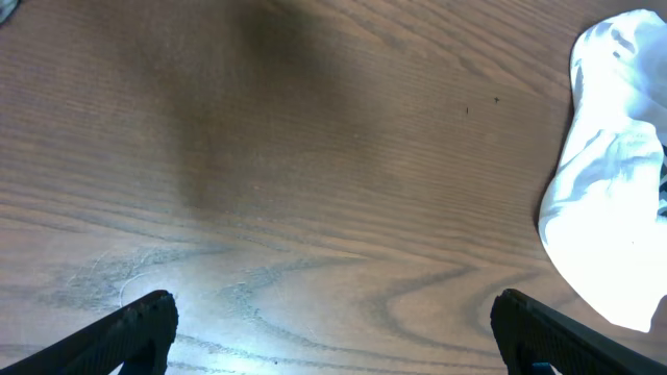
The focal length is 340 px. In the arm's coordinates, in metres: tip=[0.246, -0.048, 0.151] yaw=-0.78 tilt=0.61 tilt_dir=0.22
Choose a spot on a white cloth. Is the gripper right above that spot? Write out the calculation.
White cloth: at (602, 222)
Going straight down, the gripper lands at: (255, 243)
Gap right in the picture ≈ 0.362 m
Gap up in the picture ≈ 0.012 m
Picture right, in the arm's axes = (cos(yaw), sin(yaw)) = (cos(-0.78), sin(-0.78)) = (0.711, -0.703)
Picture up, in the arm's axes = (-sin(yaw), cos(yaw)) = (0.703, 0.711)
Move = gap right * picture right + gap up * picture up = 0.362 * (0.711, -0.703) + 0.012 * (0.703, 0.711) = (0.266, -0.246) m
New position = tip + move = (0.246, -0.048) + (0.266, -0.246) = (0.512, -0.294) m
Distance to move = sqrt(0.266^2 + (-0.246)^2) = 0.362 m
Lined up (within 0.02 m)? 0.362 >= 0.02, so no
